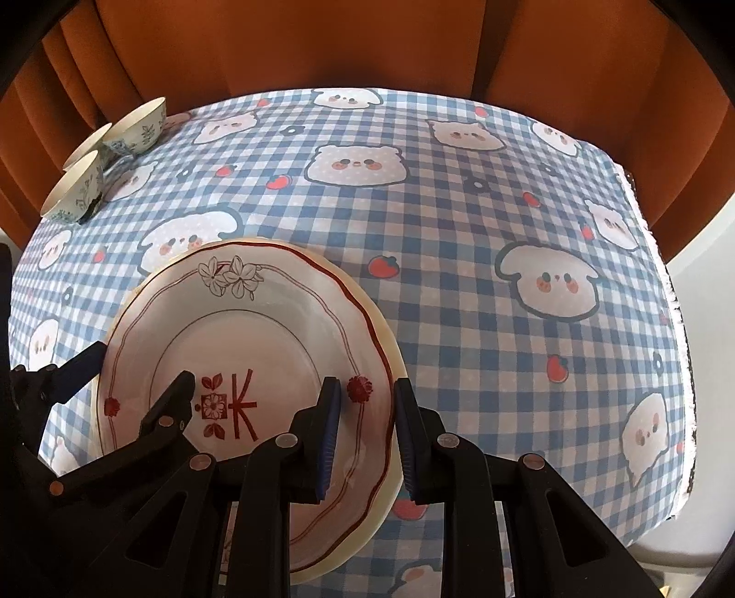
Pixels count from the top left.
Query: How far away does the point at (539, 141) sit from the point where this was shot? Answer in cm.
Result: About 31.1cm from the camera.
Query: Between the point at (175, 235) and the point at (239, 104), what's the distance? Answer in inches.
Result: It's about 11.9in.
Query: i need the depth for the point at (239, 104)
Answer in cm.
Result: Looks like 34.1cm.
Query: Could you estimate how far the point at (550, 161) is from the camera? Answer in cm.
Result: The depth is 29.4cm.
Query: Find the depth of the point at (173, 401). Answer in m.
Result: Around 0.107m.
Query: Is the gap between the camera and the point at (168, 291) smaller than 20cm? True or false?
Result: True.
